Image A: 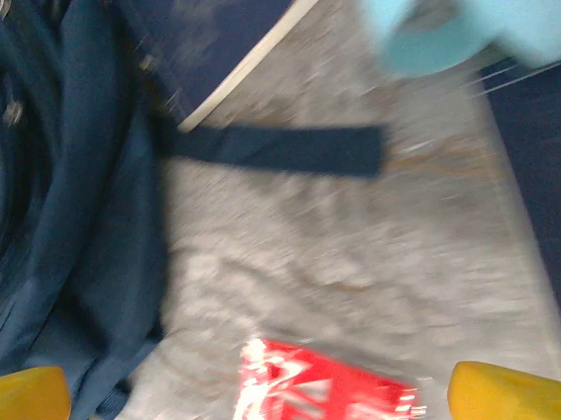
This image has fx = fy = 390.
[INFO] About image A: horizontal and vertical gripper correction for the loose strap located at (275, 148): right: 1 centimetre and up: 3 centimetres
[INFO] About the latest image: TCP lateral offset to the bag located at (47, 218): left: 10 centimetres
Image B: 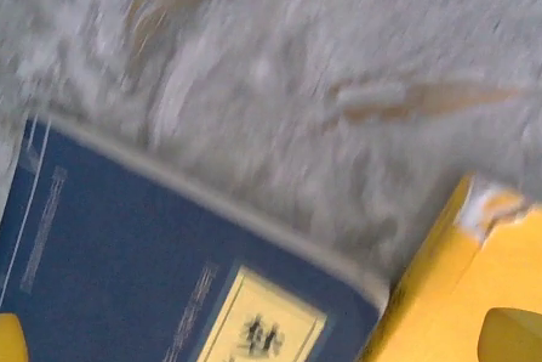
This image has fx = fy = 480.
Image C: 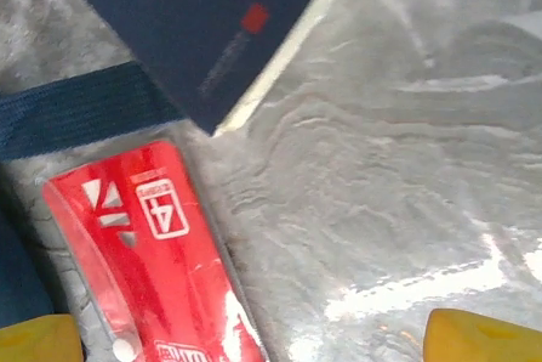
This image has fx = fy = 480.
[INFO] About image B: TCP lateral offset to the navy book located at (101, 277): left: 5 centimetres
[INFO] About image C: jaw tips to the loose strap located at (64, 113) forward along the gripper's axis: 8 centimetres
